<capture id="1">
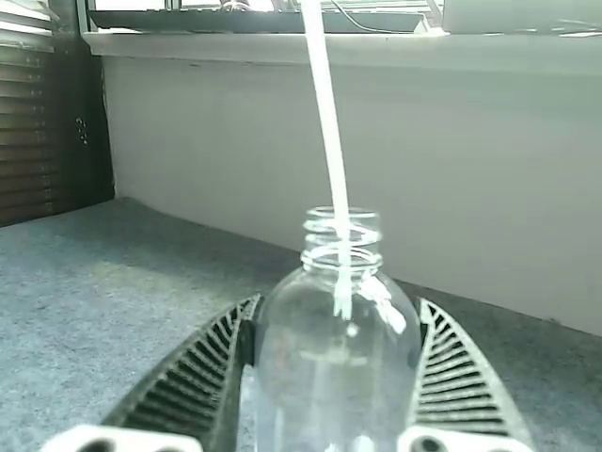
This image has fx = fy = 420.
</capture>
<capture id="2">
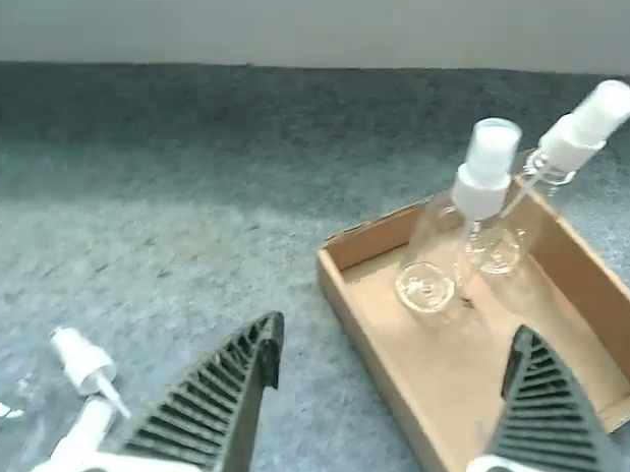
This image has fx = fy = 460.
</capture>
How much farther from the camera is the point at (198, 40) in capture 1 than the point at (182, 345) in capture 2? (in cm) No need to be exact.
26

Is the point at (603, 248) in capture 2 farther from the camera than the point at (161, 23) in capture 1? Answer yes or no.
no

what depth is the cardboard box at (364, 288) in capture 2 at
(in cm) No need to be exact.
31

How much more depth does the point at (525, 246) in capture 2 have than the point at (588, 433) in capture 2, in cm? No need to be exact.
23

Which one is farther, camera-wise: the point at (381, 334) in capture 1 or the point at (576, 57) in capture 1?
point at (576, 57) in capture 1

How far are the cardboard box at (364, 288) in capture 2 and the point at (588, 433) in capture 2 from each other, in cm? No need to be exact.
23

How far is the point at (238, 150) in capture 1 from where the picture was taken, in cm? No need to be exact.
59

